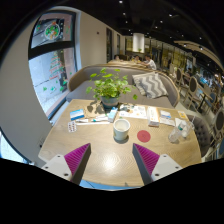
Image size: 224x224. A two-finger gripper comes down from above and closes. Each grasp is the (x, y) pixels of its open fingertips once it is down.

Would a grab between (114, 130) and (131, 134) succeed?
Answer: No

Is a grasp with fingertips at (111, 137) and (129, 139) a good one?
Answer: No

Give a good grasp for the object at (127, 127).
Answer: [[112, 128], [129, 132]]

